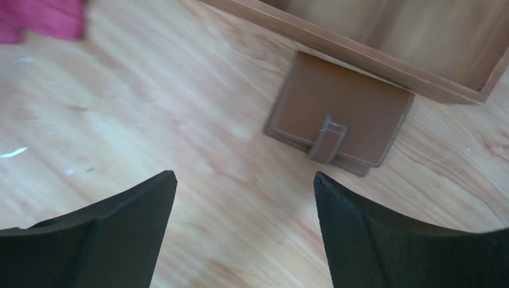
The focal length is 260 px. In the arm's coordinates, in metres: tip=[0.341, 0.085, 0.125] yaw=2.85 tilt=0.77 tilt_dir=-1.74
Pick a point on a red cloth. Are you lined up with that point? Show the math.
Red cloth: at (51, 17)
Where the gripper would land if lowered straight down: (259, 152)
Gap right in the image ≈ -0.203 m
Gap up in the image ≈ 0.130 m
Image right, in the arm's axes = (cos(yaw), sin(yaw)) = (cos(2.85), sin(2.85)) = (-0.958, 0.287)
Image up, in the arm's axes = (-sin(yaw), cos(yaw)) = (-0.287, -0.958)
Move = gap right × image right + gap up × image up = -0.203 × (-0.958, 0.287) + 0.130 × (-0.287, -0.958) = (0.157, -0.183) m
New position = tip + move = (0.341, 0.085) + (0.157, -0.183) = (0.498, -0.098) m
Distance to move = √(0.157² + (-0.183)²) = 0.241 m
Lined up (within 0.02 m)? 0.241 ≥ 0.02, so no
